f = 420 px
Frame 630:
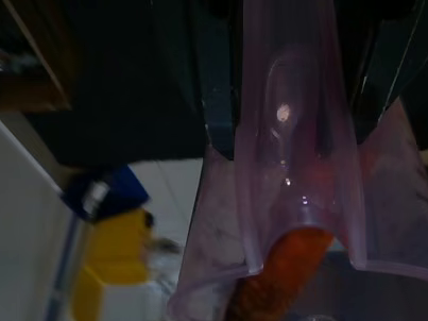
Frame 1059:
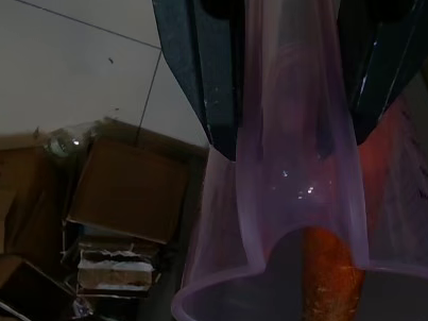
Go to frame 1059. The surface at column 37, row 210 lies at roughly 97.7 cm from the camera.
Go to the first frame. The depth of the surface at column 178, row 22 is 6.8 cm.
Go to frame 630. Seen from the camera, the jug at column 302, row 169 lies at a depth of 8.6 cm.
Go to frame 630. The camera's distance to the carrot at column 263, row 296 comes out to 10.4 cm.
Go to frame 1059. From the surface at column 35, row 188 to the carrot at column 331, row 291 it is 99.0 cm.
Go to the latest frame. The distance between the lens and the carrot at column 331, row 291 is 11.4 cm.
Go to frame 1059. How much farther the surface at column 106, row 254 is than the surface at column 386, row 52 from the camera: 83.4 cm.
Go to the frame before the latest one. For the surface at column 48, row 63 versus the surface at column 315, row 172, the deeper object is the surface at column 48, row 63.
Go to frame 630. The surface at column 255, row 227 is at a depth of 8.5 cm.
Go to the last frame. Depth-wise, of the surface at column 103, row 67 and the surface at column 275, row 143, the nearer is the surface at column 275, row 143.
